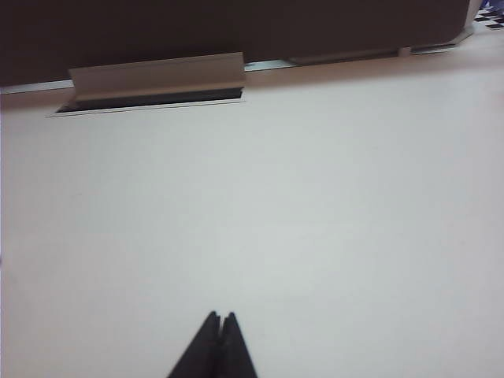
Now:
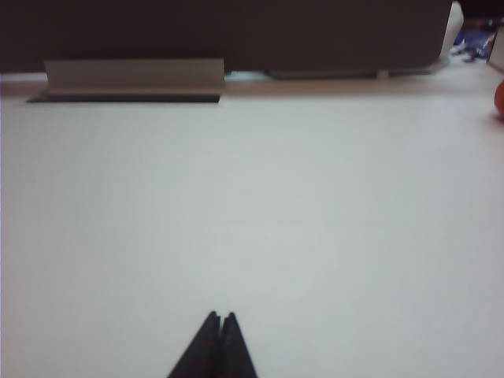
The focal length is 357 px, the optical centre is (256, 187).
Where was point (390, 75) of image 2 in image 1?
[412, 52]
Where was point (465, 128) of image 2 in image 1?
[493, 108]
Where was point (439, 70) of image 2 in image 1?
[464, 41]
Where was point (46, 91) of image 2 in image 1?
[73, 98]
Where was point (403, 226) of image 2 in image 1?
[435, 221]
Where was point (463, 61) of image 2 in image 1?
[489, 27]
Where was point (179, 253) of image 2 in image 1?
[222, 262]
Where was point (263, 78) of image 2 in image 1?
[283, 65]
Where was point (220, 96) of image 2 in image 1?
[240, 90]
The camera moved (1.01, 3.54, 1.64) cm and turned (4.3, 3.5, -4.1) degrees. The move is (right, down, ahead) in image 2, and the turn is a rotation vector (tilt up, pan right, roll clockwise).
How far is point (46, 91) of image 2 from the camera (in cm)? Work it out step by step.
Match in image 1: (73, 98)
Lens distortion: small
Corrected for the turn = (73, 98) rotated by (-4.3, -3.5, 4.1) degrees = (54, 110)
Shift in y = 110 − 91 = 19 px
Pixels from centre = 110 − 187 = -77 px
Depth = (focal length × move down − pixels from centre × move ahead) ÷ shift = (357 × 3.54 − (-77) × 1.64) ÷ 19 = (1263.78 − (-126.28)) ÷ 19 = 1390.06 ÷ 19 = 73.2 cm
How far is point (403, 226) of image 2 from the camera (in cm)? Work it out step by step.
Match in image 1: (435, 221)
Lens distortion: small
Corrected for the turn = (435, 221) rotated by (-4.3, -3.5, 4.1) degrees = (407, 259)
Shift in y = 259 − 226 = 33 px
Pixels from centre = 259 − 187 = 72 px
Depth = (focal length × move down − pixels from centre × move ahead) ÷ shift = (357 × 3.54 − 72 × 1.64) ÷ 33 = (1263.78 − 118.08) ÷ 33 = 1145.7 ÷ 33 = 34.7 cm
